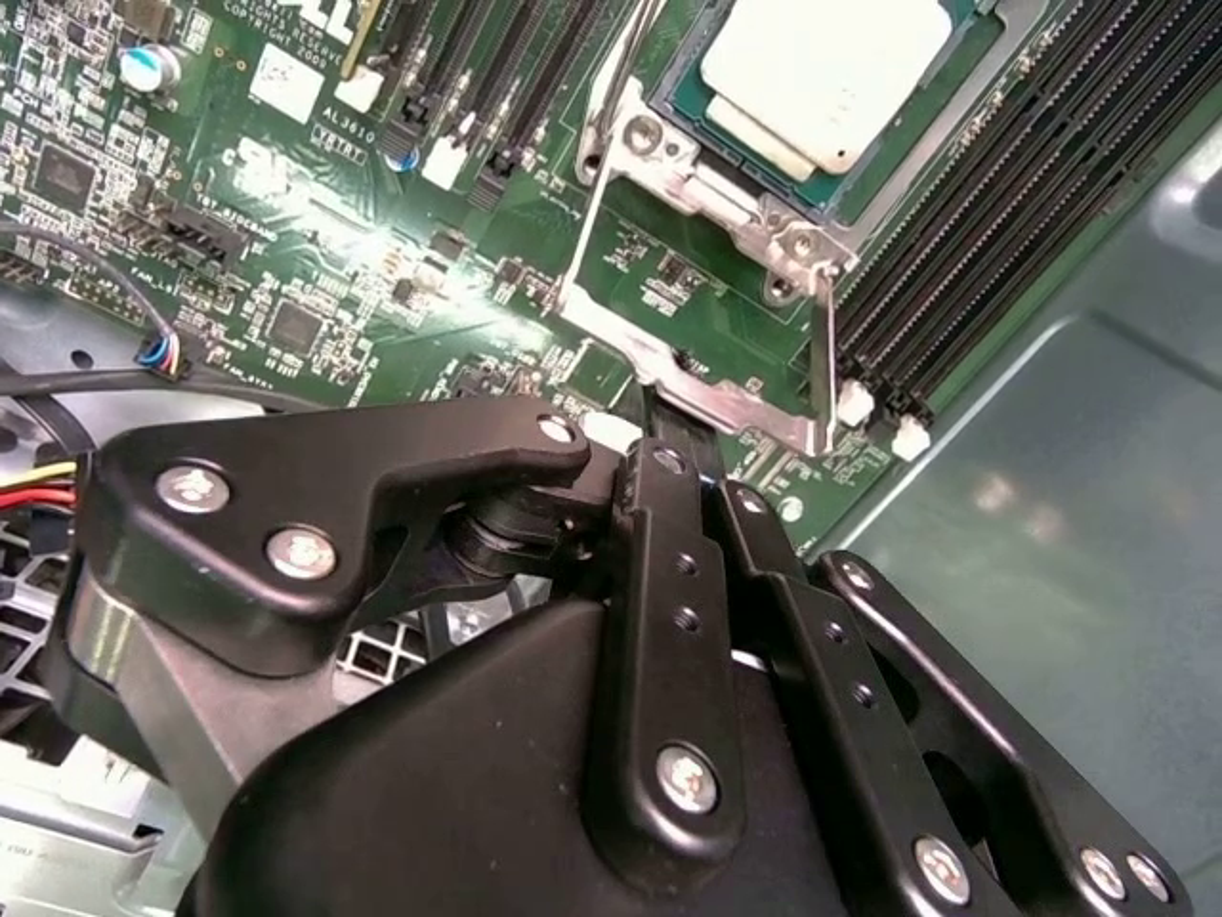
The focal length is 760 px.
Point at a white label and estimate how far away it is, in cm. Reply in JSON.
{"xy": [287, 85], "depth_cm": 16.4}
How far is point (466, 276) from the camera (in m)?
0.188
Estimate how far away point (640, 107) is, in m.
0.164
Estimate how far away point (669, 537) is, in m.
0.100
